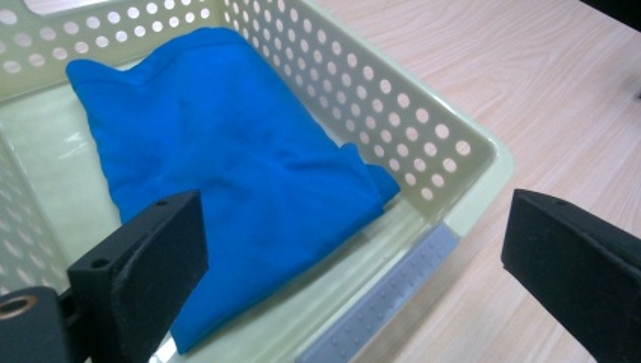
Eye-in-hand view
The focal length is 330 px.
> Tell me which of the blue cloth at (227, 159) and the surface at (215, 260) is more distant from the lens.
The blue cloth at (227, 159).
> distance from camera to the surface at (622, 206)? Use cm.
27.2 centimeters.
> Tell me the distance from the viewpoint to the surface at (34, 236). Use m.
0.165 meters.
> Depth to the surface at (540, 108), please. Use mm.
331 millimeters.
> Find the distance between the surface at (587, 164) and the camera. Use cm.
29.5 centimeters.
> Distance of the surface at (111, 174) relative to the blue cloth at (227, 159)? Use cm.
7.3 centimeters.
